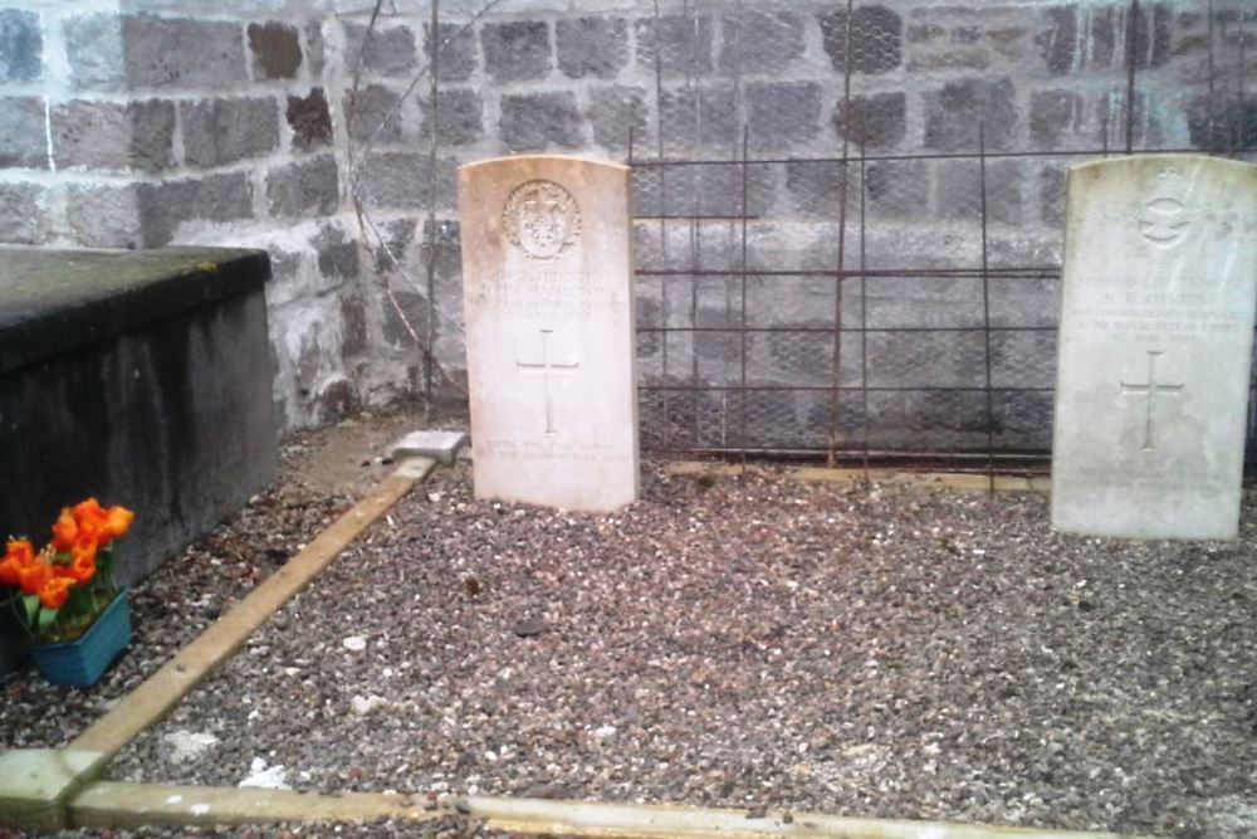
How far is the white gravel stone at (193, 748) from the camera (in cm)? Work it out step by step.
Edges: (165, 754), (218, 738)
Physical span across the view ~ 13.3 cm
Apparent span = sqrt((218 - 165)**2 + (754 - 738)**2) = 55 px
Focal length ~ 1390 px
Distance from the camera = focal length * physical span / apparent span = 1390 * 13.3 / 55 = 336.1 cm
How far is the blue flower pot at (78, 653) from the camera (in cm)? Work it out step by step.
Edges: (36, 668), (131, 610)
Physical span across the view ~ 28.7 cm
Apparent span = sqrt((131 - 36)**2 + (668 - 610)**2) = 111 px
Distance from the camera = focal length * physical span / apparent span = 1390 * 28.7 / 111 = 359.4 cm
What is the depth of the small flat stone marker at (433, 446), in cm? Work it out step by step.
Edges: (393, 444), (463, 448)
Physical span across the view ~ 27.4 cm
Apparent span = sqrt((463 - 393)**2 + (448 - 444)**2) = 70 px
Distance from the camera = focal length * physical span / apparent span = 1390 * 27.4 / 70 = 544.1 cm
